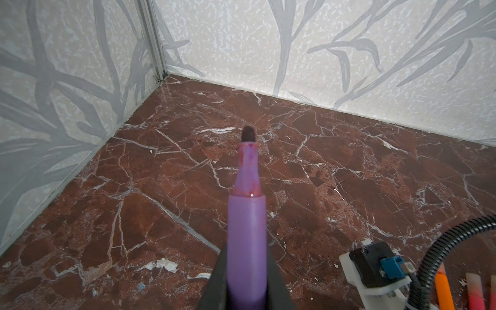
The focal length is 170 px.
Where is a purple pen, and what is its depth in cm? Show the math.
Position in the image: (247, 237)
Opposite edges: (227, 218), (265, 217)
Apparent size = √((265 - 227)² + (218 - 217)²) = 38 px
True size ≈ 1.4 cm
Depth = focal length · true size / apparent size = 170 · 1.4 / 38 = 6.3 cm
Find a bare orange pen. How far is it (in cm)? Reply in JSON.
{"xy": [443, 291], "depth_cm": 27.0}
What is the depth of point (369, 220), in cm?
33.8
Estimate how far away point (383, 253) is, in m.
0.176
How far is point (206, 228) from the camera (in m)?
0.294
